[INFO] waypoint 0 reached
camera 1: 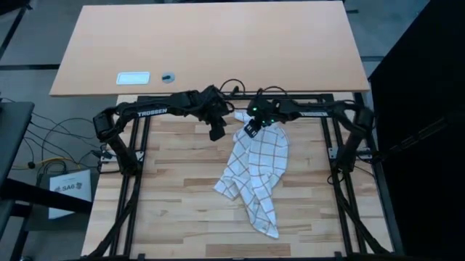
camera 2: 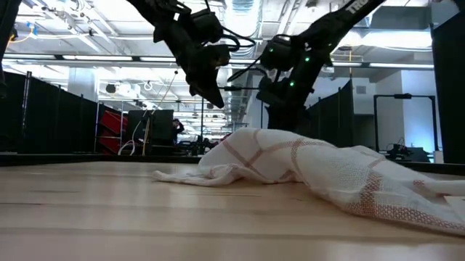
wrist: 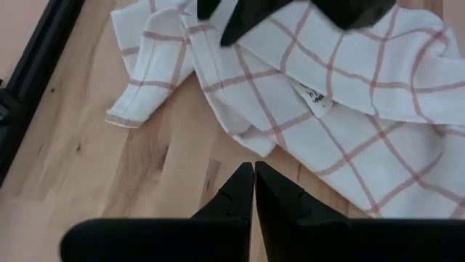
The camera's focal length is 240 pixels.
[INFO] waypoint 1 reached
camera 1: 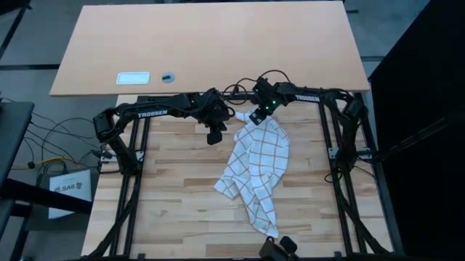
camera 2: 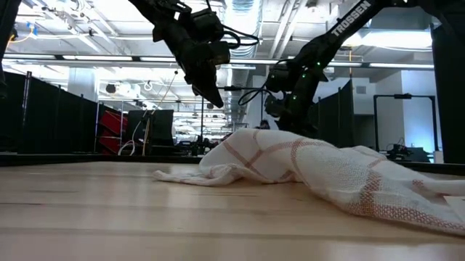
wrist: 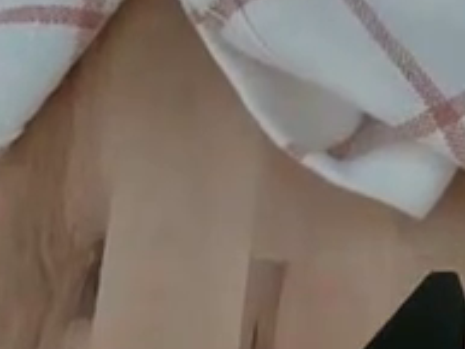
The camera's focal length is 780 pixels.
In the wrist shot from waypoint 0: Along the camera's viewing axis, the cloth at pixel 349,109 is 26.6 centimeters out.
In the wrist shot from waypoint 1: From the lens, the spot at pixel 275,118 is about 23.1 centimeters away.
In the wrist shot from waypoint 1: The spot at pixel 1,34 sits 25.7 centimeters from the camera.
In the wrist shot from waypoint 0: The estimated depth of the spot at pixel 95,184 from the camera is 23.3 centimeters.
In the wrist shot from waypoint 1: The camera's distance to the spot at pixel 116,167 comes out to 26.2 centimeters.
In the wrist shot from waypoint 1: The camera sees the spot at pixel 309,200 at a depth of 25.0 centimeters.
